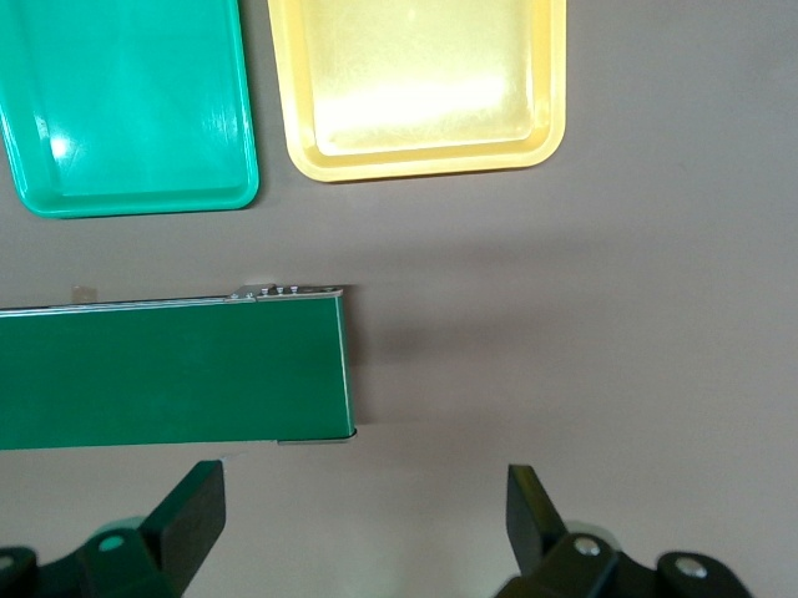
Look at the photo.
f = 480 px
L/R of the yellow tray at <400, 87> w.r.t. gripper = Right.
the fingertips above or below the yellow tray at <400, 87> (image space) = Below.
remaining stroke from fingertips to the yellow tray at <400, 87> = 33.6 cm.
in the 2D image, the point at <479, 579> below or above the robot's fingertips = Below.
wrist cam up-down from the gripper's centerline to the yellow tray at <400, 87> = Up by 23.2 cm.
